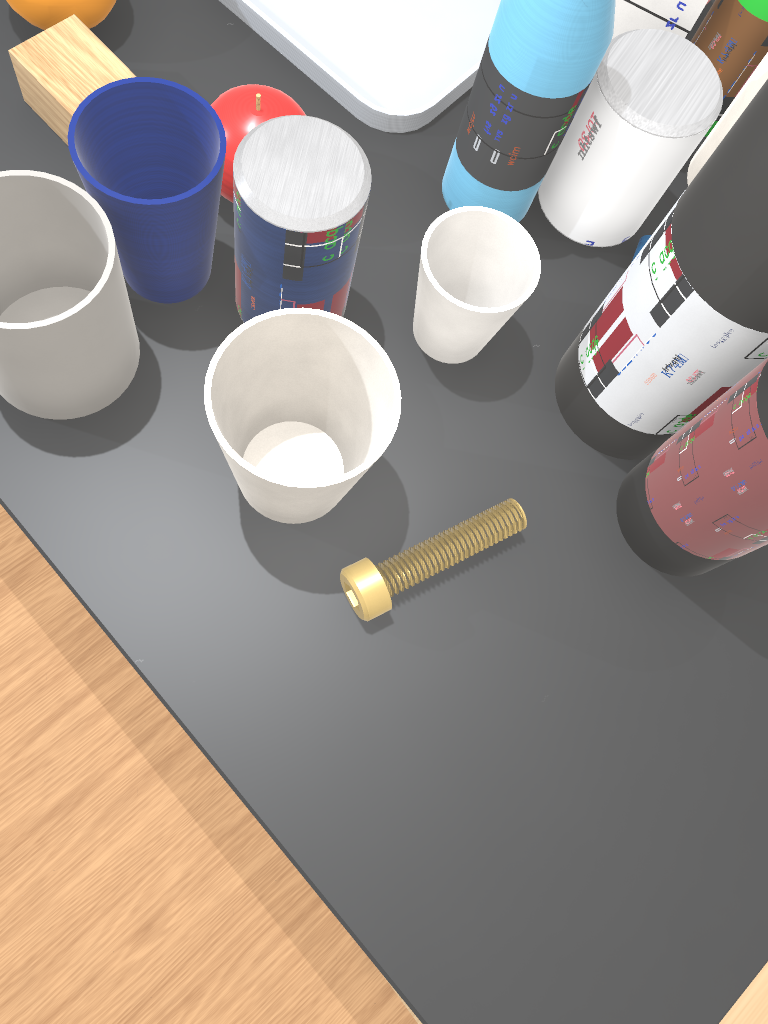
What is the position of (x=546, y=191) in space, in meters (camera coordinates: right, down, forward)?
(0.105, -0.206, 0.556)

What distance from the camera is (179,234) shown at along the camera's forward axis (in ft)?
1.440

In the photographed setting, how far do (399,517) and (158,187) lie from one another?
232 millimetres

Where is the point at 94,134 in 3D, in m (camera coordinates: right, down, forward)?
(-0.145, -0.189, 0.434)

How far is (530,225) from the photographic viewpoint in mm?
567

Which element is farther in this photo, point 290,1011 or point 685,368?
point 290,1011

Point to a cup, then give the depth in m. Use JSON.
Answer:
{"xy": [474, 275], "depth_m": 0.515}

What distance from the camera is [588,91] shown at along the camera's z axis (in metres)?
0.487

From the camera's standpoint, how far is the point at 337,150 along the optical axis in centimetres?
41.4

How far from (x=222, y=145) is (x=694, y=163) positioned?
34.2cm

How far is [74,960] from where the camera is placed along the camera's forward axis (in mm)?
1214

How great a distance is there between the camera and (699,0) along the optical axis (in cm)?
48.4

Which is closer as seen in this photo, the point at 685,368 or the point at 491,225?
the point at 685,368

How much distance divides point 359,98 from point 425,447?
0.238 metres

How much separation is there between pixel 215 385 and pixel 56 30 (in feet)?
0.898

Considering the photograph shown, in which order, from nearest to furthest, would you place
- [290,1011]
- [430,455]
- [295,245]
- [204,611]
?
[295,245] < [204,611] < [430,455] < [290,1011]

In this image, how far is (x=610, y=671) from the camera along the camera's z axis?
48.4 cm

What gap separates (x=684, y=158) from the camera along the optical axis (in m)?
0.496
